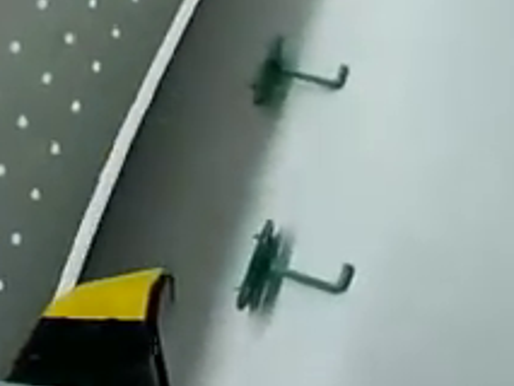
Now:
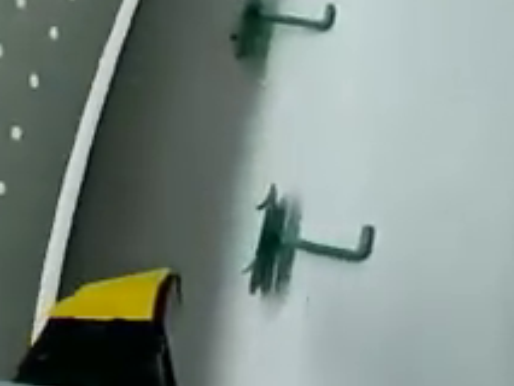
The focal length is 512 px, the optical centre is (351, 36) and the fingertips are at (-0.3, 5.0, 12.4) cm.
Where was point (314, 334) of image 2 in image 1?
[293, 353]
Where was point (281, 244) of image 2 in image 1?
[271, 271]
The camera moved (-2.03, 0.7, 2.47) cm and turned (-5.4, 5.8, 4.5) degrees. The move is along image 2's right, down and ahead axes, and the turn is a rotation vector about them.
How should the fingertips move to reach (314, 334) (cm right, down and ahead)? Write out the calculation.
In image 1: (293, 353)
Lens distortion: significant, but it mostly cancels in the depth
With the camera's turn undone = (293, 353) rotated by (5.4, -5.8, -4.5) degrees = (267, 299)
Shift in x = 267 − 314 = -47 px
Pixels from centre = 267 − 351 = -84 px
Depth = (focal length × move right − pixels from centre × move ahead) / shift = (512 × (-2.03) − (-84) × 2.47) / (-47) = (-1039.36 − (-207.48)) / (-47) = -831.88 / (-47) = 17.7 cm
Right of the camera ≈ -1.5 cm
Down from the camera ≈ 11.8 cm
Offset = (right, down, depth) − fingertips = (-1.5, 11.8, 17.7) − (-0.3, 5.0, 12.4) = (-1.2, 6.8, 5.3) cm
Between the fingers? no
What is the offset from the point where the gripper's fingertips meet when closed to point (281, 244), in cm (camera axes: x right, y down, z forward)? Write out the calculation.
In image 1: (271, 271)
Lens distortion: significant, but it mostly cancels in the depth
With the camera's turn undone = (271, 271) rotated by (5.4, -5.8, -4.5) degrees = (238, 226)
Shift in x = 238 − 281 = -43 px
Pixels from centre = 238 − 351 = -113 px
Depth = (focal length × move right − pixels from centre × move ahead) / shift = (512 × (-2.03) − (-113) × 2.47) / (-43) = (-1039.36 − (-279.11)) / (-43) = -760.25 / (-43) = 17.7 cm
Right of the camera ≈ -2.6 cm
Down from the camera ≈ 7.7 cm
Offset = (right, down, depth) − fingertips = (-2.6, 7.7, 17.7) − (-0.3, 5.0, 12.4) = (-2.3, 2.7, 5.3) cm
Between the fingers? no
